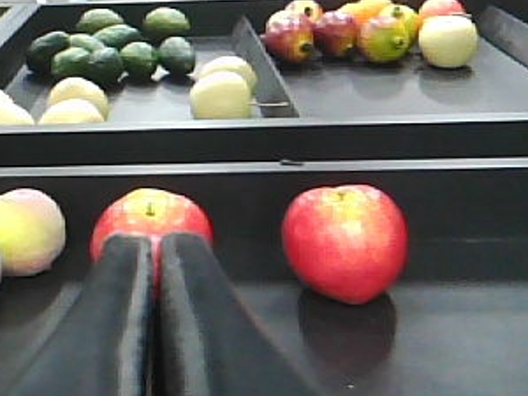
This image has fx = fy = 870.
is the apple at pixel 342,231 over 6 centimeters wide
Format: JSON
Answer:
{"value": true}
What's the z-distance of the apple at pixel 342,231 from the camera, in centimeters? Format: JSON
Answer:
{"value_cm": 67.1}
